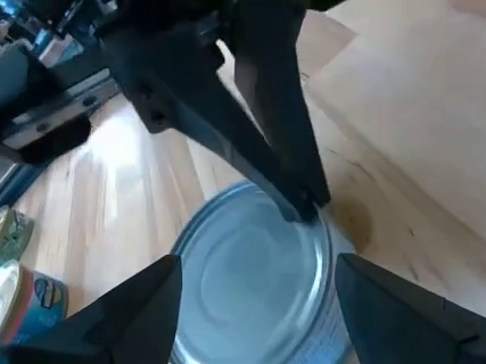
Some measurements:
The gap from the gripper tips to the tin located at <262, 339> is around 3.9 centimeters.
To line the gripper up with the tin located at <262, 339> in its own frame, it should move 0.2 centimeters right and 3.6 centimeters down.
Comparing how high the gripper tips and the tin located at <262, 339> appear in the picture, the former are higher.
